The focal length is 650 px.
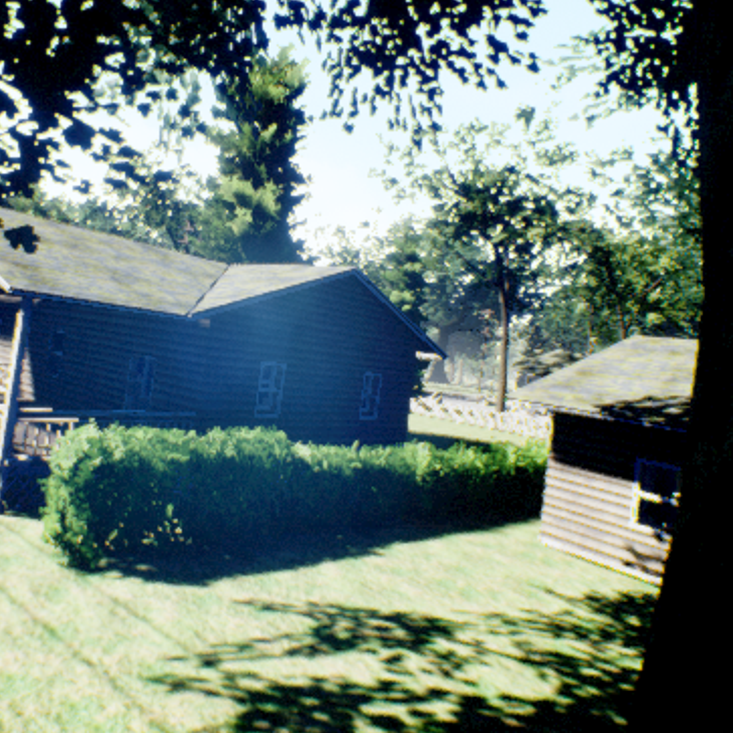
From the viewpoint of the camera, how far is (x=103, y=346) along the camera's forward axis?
1876 cm

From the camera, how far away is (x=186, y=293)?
16.5 meters

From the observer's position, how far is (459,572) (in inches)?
562

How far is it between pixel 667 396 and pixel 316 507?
27.6 ft

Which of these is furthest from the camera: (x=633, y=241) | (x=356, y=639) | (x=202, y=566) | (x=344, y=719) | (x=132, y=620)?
(x=633, y=241)

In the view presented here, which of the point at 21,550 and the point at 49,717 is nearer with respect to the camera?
the point at 49,717

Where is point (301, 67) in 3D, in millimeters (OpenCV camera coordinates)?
(-3448, -15787, 32582)

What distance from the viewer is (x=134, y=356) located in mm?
17929

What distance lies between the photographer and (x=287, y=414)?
19029 mm

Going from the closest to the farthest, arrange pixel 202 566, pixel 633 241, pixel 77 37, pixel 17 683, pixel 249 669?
pixel 77 37 < pixel 17 683 < pixel 249 669 < pixel 202 566 < pixel 633 241

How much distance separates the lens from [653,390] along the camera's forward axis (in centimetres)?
1679

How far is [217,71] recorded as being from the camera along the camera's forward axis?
9.36 m

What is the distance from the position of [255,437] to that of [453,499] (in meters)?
6.92

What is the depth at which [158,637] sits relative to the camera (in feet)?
28.8

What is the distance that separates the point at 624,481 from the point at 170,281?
12174 millimetres

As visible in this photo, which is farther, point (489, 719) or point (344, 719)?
point (489, 719)

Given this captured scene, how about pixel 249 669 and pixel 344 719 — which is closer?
pixel 344 719

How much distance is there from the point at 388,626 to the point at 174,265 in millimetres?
12422

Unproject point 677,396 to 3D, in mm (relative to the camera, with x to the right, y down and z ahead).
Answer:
(6836, 565, 16259)

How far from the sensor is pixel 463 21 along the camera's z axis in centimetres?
1019

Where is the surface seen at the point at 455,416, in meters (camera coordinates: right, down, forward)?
(6.25, 3.56, 51.47)

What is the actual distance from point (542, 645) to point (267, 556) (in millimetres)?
4945

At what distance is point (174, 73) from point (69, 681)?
6.82 metres
